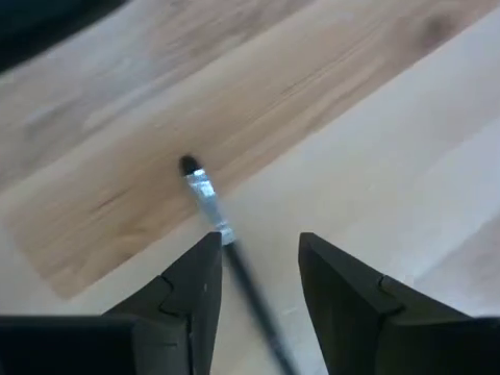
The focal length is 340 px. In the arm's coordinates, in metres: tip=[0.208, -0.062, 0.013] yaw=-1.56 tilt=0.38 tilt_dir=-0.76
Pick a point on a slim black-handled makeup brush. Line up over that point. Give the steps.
Slim black-handled makeup brush: pixel (215, 213)
Where the gripper would land: (239, 233)
Gap right in the picture ≈ -0.010 m
Gap up in the picture ≈ 0.009 m
Picture right, in the arm's axes = (cos(yaw), sin(yaw)) = (cos(-1.56), sin(-1.56)) = (0.011, -1.000)
Picture up, in the arm's axes = (-sin(yaw), cos(yaw)) = (1.000, 0.011)
Move = gap right × picture right + gap up × picture up = -0.010 × (0.011, -1.000) + 0.009 × (1.000, 0.011) = (0.009, 0.010) m
Goal = tip + move = (0.208, -0.062) + (0.009, 0.010) = (0.217, -0.052) m
Distance to move = √(0.009² + 0.010²) = 0.013 m
Lined up before moving (within 0.02 m)? 0.013 < 0.02, so yes
